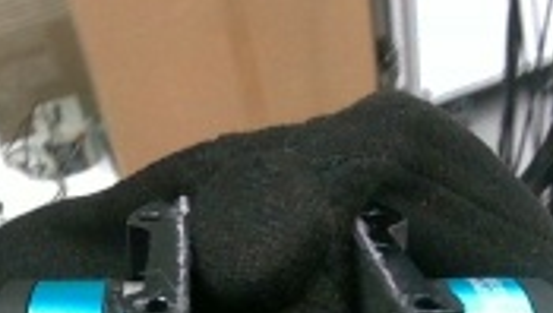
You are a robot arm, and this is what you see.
Operator: I want to know how far pixel 137,36 is from the camera.
Robot: 156 centimetres
Operator: How far away from the viewer does pixel 86,105 sit?
Robot: 196 centimetres
Operator: Estimate depth: pixel 178,36.
Robot: 160 centimetres
Operator: hey which is further back, pixel 507,260 or pixel 67,93
Robot: pixel 67,93
Operator: Please estimate how far pixel 67,93 lies from pixel 251,90.
Robot: 58 centimetres
Operator: Tell me the distance from the viewpoint to pixel 251,90.
Robot: 173 centimetres
Operator: Pixel 282,222 is how far from the camera?
Robot: 9 centimetres
